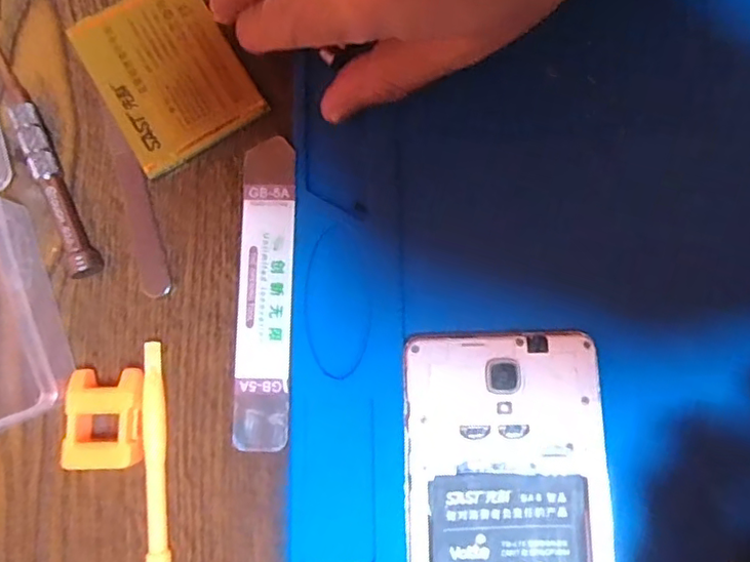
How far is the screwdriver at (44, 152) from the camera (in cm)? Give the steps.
Edges: (0, 54), (94, 275)
True size parallel to the image plane ≈ 9.5 cm
Size in pixels = √((94 − 0)² + (275 − 54)²) = 240 px
Focal length ≈ 620 px
Depth = focal length × true size / size in pixels = 620 × 9.5 / 240 = 24.5 cm
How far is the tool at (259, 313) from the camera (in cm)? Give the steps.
Edges: (269, 139), (259, 452)
True size parallel to the image plane ≈ 11.9 cm
Size in pixels = √((269 − 259)² + (452 − 139)²) = 313 px
Depth = focal length × true size / size in pixels = 620 × 11.9 / 313 = 23.6 cm
